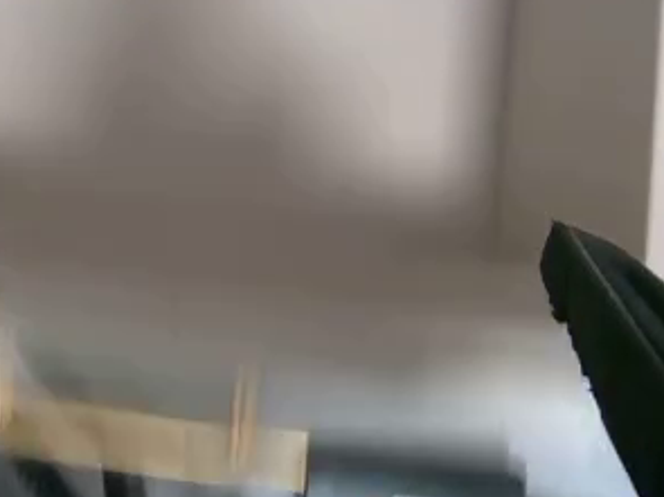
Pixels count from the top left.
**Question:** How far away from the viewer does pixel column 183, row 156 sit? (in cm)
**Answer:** I'd estimate 37.3 cm.

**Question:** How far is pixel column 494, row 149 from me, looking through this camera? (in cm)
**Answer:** About 40.2 cm.

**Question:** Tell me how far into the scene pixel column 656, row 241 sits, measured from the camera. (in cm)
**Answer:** Roughly 27.9 cm.

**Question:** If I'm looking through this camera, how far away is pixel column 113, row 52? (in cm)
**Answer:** Roughly 37.1 cm.

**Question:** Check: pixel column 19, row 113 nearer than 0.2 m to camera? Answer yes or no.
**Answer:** no

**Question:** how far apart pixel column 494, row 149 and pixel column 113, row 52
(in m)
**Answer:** roughly 0.204 m

